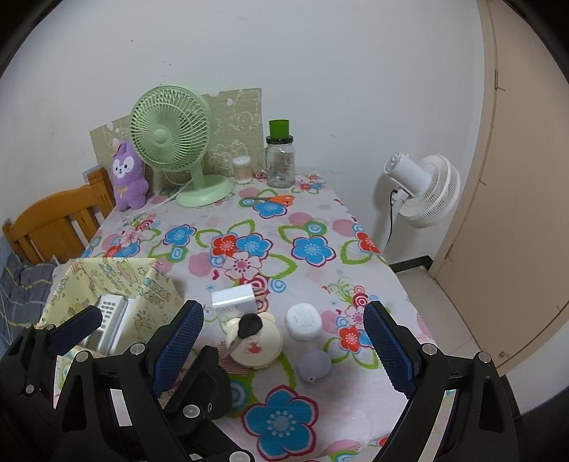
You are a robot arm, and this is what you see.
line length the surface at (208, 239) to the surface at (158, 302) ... 21.1 cm.
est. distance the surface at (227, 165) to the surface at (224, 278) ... 44.4 cm.
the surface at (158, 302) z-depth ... 23.4 cm.
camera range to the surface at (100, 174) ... 50.8 cm.
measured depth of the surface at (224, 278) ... 34.8 cm.
